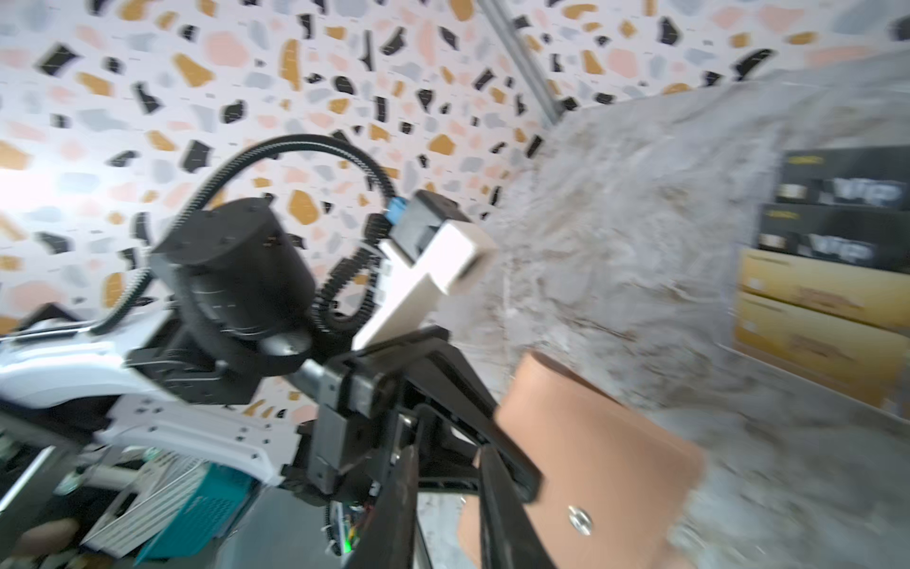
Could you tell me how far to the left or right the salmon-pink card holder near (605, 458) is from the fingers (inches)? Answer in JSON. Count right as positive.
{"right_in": 2.4}
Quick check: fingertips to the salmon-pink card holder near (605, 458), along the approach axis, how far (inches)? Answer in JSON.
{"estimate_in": 0.8}
